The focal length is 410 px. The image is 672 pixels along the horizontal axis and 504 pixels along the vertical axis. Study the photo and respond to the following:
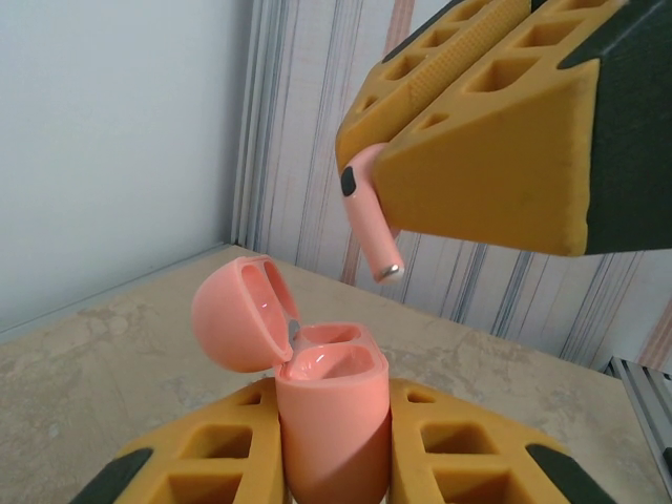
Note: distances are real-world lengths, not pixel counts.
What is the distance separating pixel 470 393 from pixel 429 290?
26.9 centimetres

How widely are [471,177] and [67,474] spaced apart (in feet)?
1.318

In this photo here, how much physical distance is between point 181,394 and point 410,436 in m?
0.424

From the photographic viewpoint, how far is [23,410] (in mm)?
379

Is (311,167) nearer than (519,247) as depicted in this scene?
No

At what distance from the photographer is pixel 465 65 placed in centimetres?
9.6

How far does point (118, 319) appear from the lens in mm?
534

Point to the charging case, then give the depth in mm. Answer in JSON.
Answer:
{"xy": [332, 405], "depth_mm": 67}

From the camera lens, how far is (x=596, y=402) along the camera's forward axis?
0.542 meters

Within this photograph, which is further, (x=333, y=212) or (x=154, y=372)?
(x=333, y=212)

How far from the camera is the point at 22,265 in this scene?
21.74 inches

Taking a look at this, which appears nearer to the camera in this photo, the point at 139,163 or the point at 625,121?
the point at 625,121

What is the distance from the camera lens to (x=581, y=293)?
66.3cm

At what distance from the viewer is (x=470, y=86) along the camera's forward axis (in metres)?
0.079

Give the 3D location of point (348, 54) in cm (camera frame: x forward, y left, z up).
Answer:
(71.8, -2.9, 34.4)

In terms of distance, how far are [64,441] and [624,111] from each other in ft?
1.469

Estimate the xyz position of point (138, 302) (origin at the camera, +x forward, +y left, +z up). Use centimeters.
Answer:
(58.0, 27.6, -7.6)

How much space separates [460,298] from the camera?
74.5 centimetres
